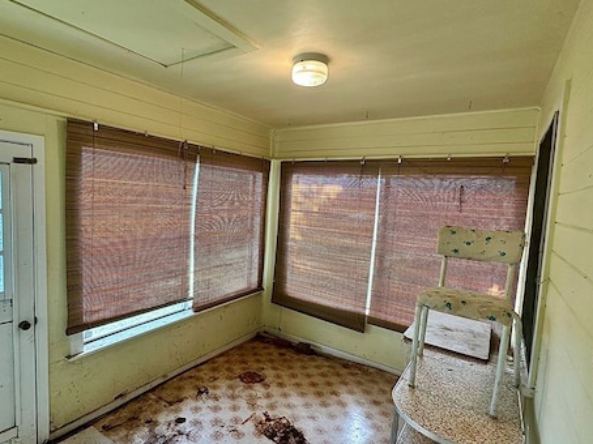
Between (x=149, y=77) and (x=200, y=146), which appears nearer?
(x=149, y=77)

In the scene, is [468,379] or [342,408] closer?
[468,379]

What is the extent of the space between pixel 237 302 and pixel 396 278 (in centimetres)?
166

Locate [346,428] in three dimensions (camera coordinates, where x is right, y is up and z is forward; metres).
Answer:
(0.35, -1.54, 2.58)

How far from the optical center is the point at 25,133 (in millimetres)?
1825

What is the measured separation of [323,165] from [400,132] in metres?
0.78

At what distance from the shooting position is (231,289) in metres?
3.56

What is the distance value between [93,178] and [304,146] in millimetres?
2244

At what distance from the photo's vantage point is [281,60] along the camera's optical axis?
1.97 meters

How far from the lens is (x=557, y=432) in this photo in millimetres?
1198

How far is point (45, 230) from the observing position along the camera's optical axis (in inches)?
76.1

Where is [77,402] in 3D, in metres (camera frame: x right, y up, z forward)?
(-1.55, -1.27, 2.21)

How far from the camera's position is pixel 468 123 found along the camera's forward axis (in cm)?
307

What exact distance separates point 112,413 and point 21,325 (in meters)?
1.02

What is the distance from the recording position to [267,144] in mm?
3896

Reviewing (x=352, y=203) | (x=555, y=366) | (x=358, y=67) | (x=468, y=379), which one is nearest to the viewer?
(x=555, y=366)

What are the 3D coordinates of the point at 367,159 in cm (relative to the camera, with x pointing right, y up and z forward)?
(66, 60, 344)

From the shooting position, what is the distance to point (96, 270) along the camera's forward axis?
2.21m

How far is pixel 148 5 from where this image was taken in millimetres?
1380

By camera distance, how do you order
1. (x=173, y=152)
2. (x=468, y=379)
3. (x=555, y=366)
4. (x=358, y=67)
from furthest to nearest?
1. (x=173, y=152)
2. (x=358, y=67)
3. (x=468, y=379)
4. (x=555, y=366)

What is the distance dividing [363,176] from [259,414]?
231cm

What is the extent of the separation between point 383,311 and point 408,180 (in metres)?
1.27
